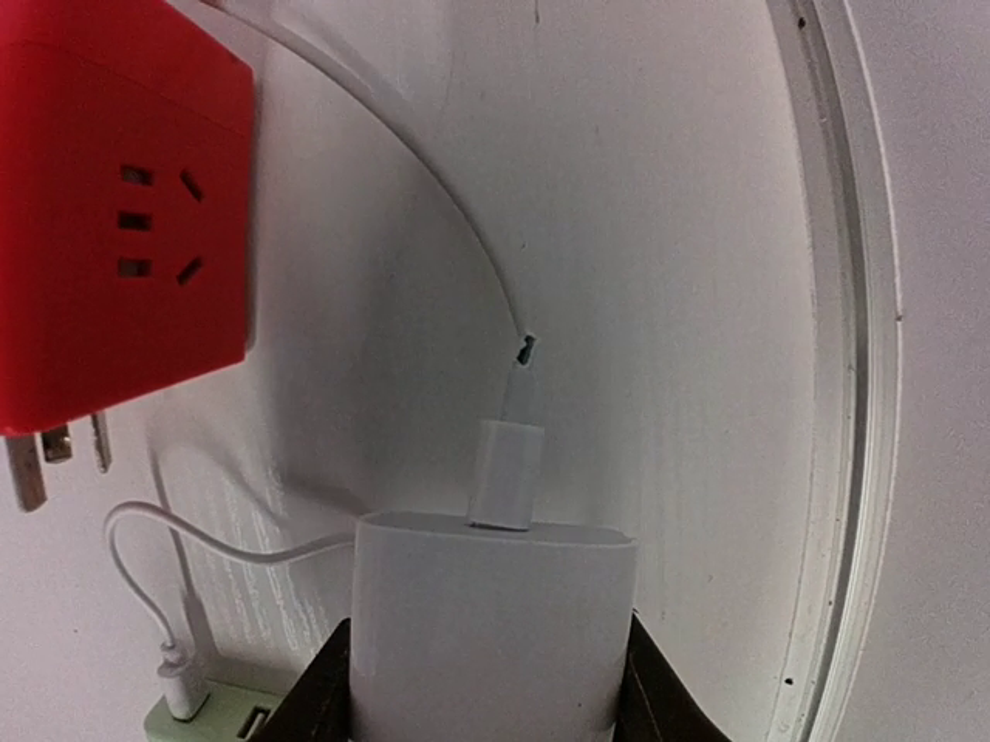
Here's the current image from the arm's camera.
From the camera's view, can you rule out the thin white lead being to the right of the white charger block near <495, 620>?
Yes

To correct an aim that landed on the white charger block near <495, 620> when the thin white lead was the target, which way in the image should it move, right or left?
Left

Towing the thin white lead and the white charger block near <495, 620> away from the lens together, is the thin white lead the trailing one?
No

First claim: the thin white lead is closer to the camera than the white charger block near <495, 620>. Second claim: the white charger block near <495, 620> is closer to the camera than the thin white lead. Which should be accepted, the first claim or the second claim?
The second claim

